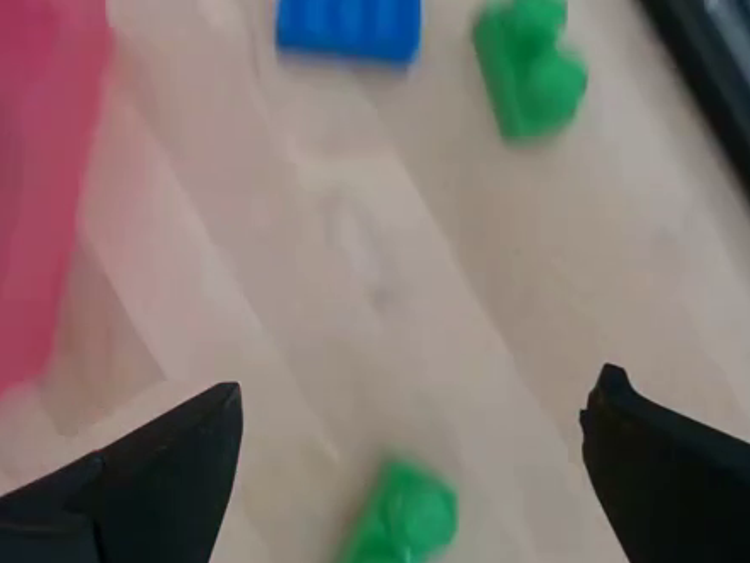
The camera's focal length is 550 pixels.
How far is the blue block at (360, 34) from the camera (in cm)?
24.1
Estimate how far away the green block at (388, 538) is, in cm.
23.5
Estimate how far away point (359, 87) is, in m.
0.257
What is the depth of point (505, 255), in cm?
26.2
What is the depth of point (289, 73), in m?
0.252
